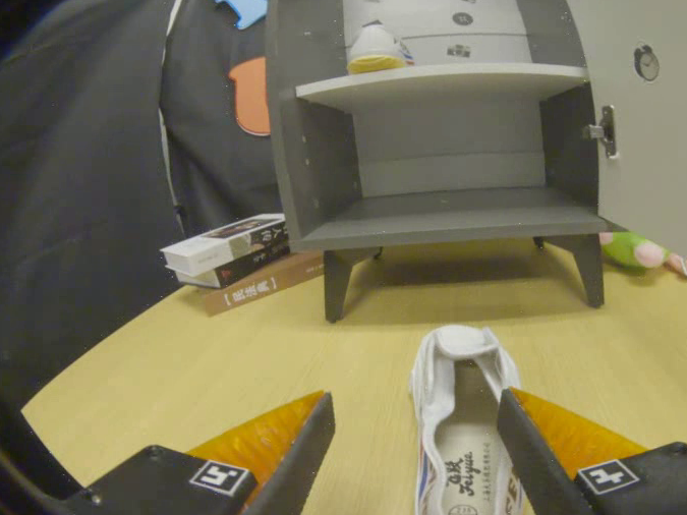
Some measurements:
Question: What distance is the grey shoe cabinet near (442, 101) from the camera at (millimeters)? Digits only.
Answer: 448

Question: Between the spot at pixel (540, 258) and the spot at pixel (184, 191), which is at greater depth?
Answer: spot at pixel (184, 191)

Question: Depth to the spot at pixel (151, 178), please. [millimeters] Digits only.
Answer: 907

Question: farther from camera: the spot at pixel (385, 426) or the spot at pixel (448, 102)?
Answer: spot at pixel (448, 102)

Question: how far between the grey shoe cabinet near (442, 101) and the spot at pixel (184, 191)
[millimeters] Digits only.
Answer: 842

